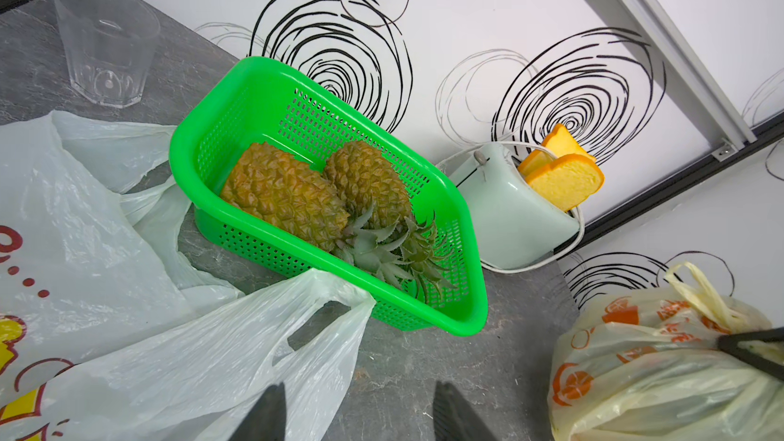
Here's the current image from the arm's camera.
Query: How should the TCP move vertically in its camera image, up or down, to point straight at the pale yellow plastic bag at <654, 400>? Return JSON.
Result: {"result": "down"}
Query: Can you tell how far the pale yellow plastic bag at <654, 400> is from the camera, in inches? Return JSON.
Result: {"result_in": 13.6}
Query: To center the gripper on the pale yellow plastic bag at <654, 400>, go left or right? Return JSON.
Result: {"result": "right"}
